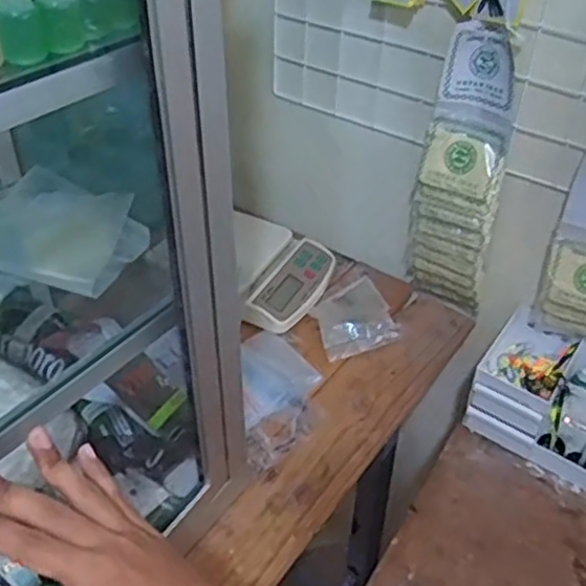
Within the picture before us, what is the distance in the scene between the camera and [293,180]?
1002mm

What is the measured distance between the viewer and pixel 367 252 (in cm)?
102.7

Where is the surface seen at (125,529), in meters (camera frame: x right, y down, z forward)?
(-0.098, 0.137, 0.434)

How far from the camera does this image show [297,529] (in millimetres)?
687

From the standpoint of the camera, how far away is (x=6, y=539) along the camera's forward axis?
15.70 inches

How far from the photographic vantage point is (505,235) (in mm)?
862

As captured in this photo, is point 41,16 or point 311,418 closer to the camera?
point 41,16

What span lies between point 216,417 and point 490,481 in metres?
0.383

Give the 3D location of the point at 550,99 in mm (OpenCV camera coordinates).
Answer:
(276, -207, 723)

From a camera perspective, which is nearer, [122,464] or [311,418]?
[122,464]

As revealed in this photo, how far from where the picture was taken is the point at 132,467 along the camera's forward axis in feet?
2.172

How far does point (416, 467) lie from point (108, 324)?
0.657 meters

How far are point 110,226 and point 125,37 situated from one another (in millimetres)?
197

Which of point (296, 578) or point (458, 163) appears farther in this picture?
point (296, 578)

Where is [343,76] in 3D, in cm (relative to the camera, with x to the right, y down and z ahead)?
(6.3, -27.2, 85.4)

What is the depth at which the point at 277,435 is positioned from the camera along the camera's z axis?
76.4 cm

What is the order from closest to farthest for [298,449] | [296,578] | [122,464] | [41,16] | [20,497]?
1. [41,16]
2. [20,497]
3. [122,464]
4. [298,449]
5. [296,578]

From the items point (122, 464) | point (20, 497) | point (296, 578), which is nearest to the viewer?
point (20, 497)

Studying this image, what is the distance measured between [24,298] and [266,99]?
0.431 metres

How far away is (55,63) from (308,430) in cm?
48.8

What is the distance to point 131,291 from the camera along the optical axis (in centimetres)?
70.4

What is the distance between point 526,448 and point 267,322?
0.338 metres

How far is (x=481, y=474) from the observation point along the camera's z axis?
83.6cm
